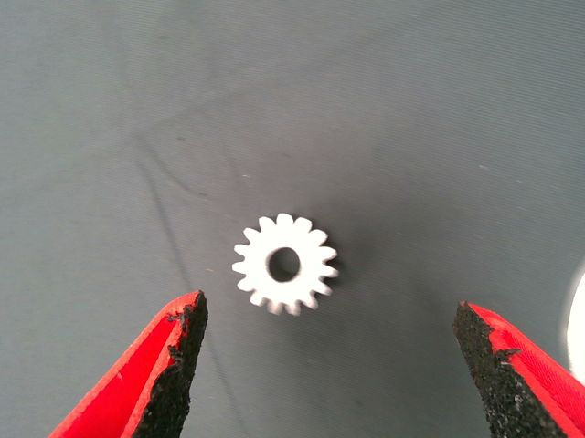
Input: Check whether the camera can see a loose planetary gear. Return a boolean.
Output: true
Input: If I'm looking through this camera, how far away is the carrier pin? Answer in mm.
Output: This photo doesn't show any carrier pin.
